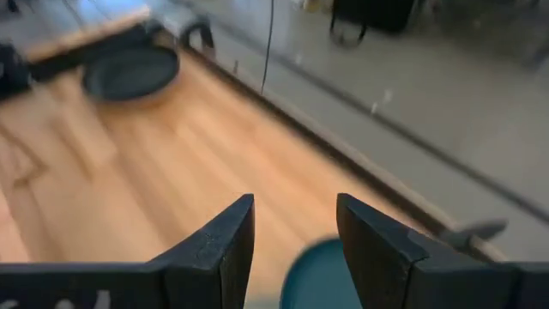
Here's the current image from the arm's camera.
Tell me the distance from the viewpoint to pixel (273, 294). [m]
Approx. 0.34 metres

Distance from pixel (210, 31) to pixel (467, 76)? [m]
Approx. 2.07 metres

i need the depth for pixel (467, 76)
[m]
Approx. 2.02 metres

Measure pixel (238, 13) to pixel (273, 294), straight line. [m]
Approx. 2.81 metres

